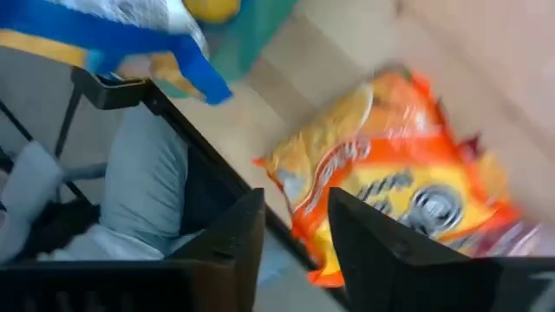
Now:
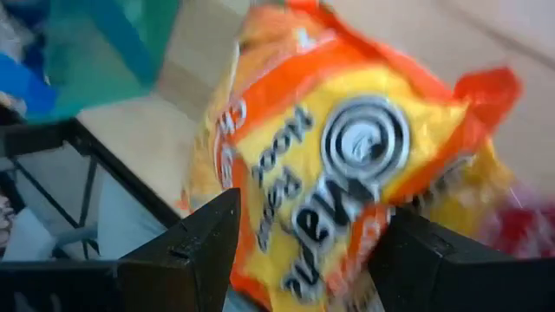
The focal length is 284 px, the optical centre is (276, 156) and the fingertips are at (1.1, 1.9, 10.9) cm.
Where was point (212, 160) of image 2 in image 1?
[317, 158]
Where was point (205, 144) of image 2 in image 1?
[316, 145]
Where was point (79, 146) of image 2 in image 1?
[153, 106]
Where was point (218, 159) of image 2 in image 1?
[324, 161]
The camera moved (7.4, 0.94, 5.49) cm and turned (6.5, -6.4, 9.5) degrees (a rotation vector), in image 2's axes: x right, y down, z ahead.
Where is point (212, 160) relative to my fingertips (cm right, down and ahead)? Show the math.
Same point in image 1: (317, 158)
Lens distortion: small
With the camera's turn undone = (317, 158) rotated by (-6.5, 6.4, -9.5) degrees = (353, 181)
Parallax in x = 353 - 212 = 141 px
Pixels from centre = 353 - 276 = 77 px
Depth = (focal length · move right - pixels from centre · move ahead) / parallax = (284 · 7.4 - 77 · 5.49) / 141 = (2101.6 - 422.73) / 141 = 1678.87 / 141 = 11.9 cm
Right of the camera = (x - centre x) · depth / focal length = (212 - 276) · 11.9 / 284 = -2.7 cm
Down from the camera = (y - centre y) · depth / focal length = (160 - 156) · 11.9 / 284 = 0.2 cm
Offset = (right, down, depth) - fingertips = (-2.7, 0.2, 11.9) - (1.1, 1.9, 10.9) = (-3.8, -1.7, 1.0) cm
Between the fingers? maybe
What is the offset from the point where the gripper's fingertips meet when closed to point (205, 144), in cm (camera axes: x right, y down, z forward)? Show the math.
Same point in image 1: (316, 145)
Lens distortion: small
With the camera's turn undone = (316, 145) rotated by (-6.5, 6.4, -9.5) degrees = (349, 168)
Parallax in x = 349 - 205 = 144 px
Pixels from centre = 349 - 276 = 73 px
Depth = (focal length · move right - pixels from centre · move ahead) / parallax = (284 · 7.4 - 73 · 5.49) / 144 = (2101.6 - 400.77) / 144 = 1700.83 / 144 = 11.8 cm
Right of the camera = (x - centre x) · depth / focal length = (205 - 276) · 11.8 / 284 = -3.0 cm
Down from the camera = (y - centre y) · depth / focal length = (144 - 156) · 11.8 / 284 = -0.5 cm
Offset = (right, down, depth) - fingertips = (-3.0, -0.5, 11.8) - (1.1, 1.9, 10.9) = (-4.1, -2.4, 0.9) cm
Between the fingers? no
